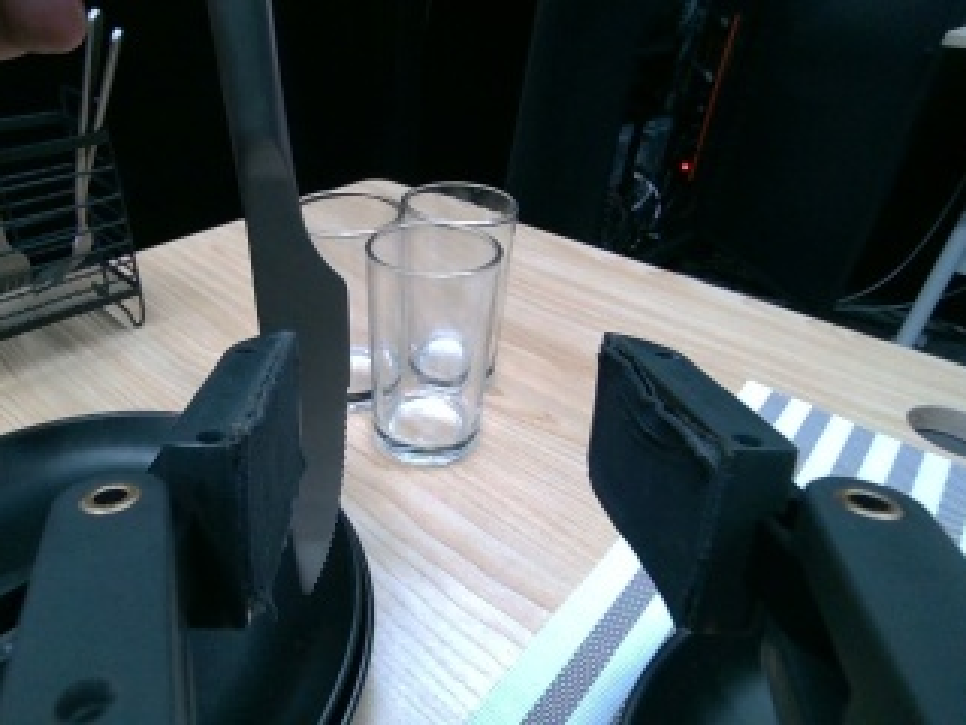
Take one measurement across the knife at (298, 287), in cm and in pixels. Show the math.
Real size ≈ 2.1 cm
Edges: (253, 295), (343, 281)
Apparent size = √((343 - 253)² + (295 - 281)²) = 91 px
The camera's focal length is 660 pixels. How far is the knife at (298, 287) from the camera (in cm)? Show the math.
Distance from the camera = focal length × real size / apparent size = 660 × 2.1 / 91 = 15.2 cm
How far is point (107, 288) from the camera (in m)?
0.460
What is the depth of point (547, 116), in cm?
151.4
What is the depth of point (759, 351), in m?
0.433
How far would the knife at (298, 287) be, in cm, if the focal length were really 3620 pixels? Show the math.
Distance from the camera = focal length × real size / apparent size = 3620 × 2.1 / 91 = 83.5 cm
